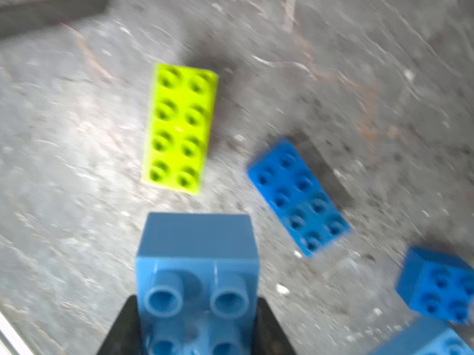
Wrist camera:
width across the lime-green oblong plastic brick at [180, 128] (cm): 3.4
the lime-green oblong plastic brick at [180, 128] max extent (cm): 6.4
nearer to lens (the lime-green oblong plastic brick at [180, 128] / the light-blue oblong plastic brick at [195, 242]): light-blue oblong plastic brick
